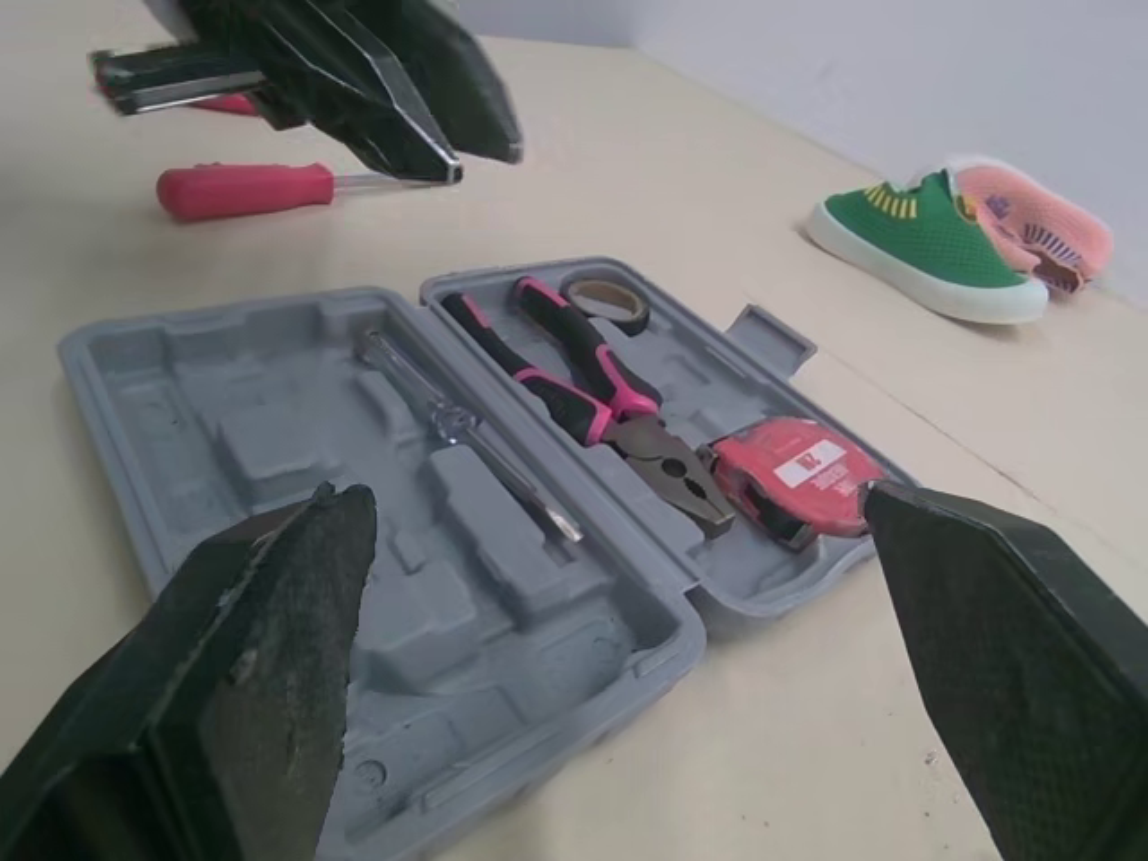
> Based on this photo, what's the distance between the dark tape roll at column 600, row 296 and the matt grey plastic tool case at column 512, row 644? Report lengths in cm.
19.6
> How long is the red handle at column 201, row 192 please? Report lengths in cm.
8.4
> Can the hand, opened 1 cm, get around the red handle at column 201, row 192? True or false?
False
